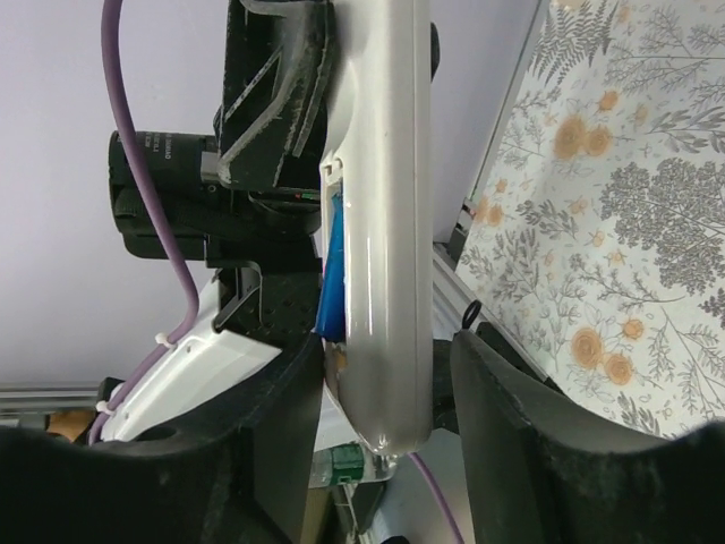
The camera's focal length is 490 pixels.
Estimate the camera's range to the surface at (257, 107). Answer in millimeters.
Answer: Around 174 mm.
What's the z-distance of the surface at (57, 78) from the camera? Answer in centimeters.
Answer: Around 55.3 cm.
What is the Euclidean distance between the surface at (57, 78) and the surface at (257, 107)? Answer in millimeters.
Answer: Around 505 mm.
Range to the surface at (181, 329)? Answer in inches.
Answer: Around 14.4 in.
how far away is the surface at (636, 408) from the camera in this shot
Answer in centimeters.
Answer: Around 40.4 cm.
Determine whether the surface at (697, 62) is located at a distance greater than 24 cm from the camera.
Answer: Yes.
